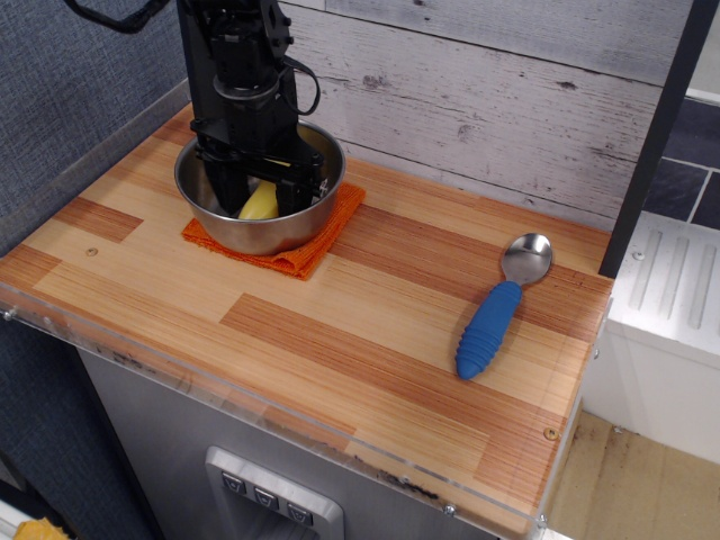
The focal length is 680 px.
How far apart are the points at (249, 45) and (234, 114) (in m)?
0.052
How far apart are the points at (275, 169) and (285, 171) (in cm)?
0.7
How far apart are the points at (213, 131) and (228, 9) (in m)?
0.082
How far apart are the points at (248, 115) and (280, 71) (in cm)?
3.5
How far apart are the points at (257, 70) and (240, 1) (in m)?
0.054
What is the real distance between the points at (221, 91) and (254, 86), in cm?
2.1
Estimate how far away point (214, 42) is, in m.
0.396
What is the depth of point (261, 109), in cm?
42.3
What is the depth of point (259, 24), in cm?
40.0
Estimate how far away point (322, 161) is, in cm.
43.9
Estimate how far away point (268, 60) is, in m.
0.411
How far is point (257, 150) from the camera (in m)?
0.444
